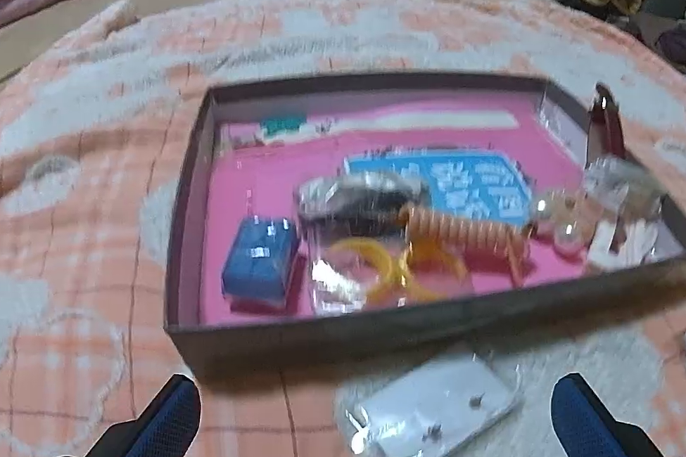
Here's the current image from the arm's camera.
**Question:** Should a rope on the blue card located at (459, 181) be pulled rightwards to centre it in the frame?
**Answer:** no

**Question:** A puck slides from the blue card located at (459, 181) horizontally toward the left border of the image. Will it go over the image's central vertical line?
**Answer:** yes

